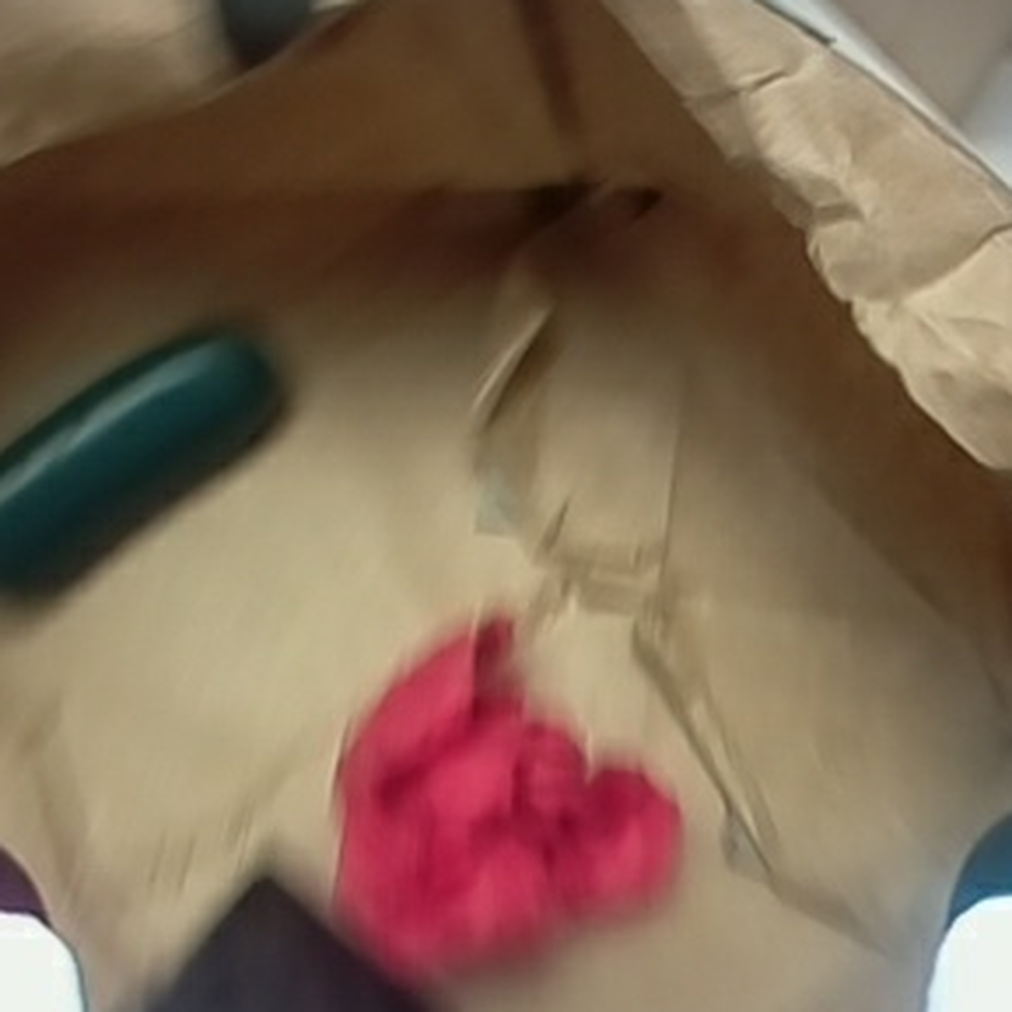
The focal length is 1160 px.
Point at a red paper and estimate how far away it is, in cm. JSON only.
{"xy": [484, 831], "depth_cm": 18.1}
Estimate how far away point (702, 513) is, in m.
0.235
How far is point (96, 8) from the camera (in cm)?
15.3
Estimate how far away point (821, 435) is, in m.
0.237
